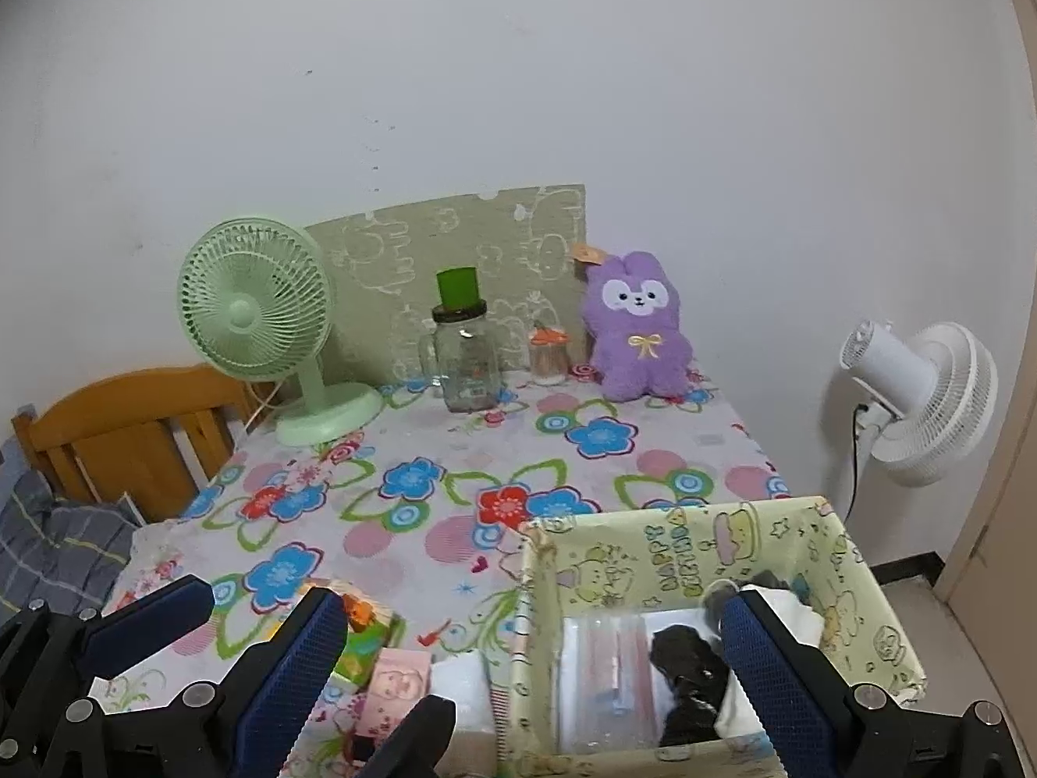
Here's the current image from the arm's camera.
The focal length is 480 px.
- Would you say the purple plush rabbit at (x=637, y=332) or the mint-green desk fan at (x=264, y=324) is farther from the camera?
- The purple plush rabbit.
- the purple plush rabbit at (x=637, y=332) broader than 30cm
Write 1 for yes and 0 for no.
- 0
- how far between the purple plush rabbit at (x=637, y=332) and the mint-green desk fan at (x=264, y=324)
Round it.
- 46cm.
